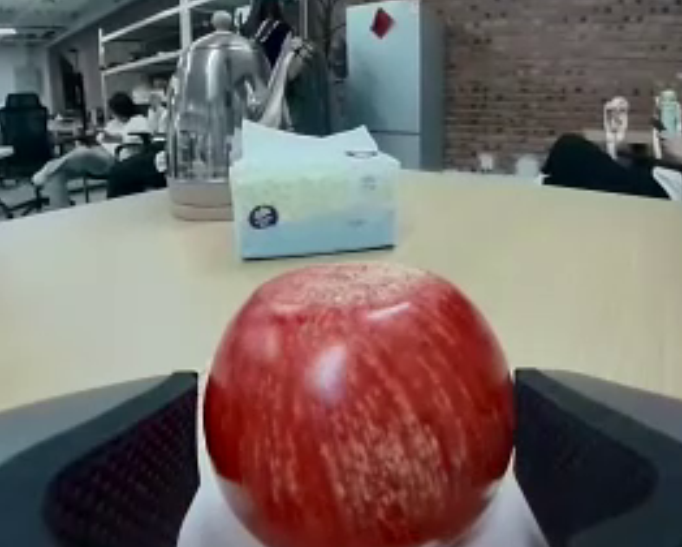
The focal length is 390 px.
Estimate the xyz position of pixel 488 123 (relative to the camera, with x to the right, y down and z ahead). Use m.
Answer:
(1.054, -1.039, 2.535)

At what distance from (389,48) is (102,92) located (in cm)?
379.4

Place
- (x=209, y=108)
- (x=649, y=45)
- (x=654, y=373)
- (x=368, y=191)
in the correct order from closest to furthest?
(x=654, y=373) → (x=368, y=191) → (x=209, y=108) → (x=649, y=45)

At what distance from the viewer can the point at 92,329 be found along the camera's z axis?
21.1 cm

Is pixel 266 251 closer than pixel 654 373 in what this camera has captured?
No

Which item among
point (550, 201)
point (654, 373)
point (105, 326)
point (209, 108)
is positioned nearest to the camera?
point (654, 373)

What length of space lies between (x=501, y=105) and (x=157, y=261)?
2732 millimetres

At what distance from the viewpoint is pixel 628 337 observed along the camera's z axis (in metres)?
0.185

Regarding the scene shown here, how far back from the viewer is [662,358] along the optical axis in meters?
0.166

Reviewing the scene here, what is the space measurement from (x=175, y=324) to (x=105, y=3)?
5.965m

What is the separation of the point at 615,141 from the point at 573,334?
1.872m

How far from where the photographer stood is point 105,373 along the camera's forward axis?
0.580 ft

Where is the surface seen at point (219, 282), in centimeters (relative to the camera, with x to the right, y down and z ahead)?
(-8.5, 0.8, 27.2)

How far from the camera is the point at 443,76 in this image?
8.122ft

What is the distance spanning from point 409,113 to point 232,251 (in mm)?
2170

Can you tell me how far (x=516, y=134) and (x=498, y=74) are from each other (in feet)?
1.452

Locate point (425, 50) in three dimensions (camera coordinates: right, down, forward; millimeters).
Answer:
(520, -1343, 2100)

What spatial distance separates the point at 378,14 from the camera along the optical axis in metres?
2.047

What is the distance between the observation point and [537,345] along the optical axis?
0.190 metres

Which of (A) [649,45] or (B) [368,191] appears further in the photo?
(A) [649,45]

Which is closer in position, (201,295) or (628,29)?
(201,295)

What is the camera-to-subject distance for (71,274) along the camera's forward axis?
278mm

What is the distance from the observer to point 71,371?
176 mm
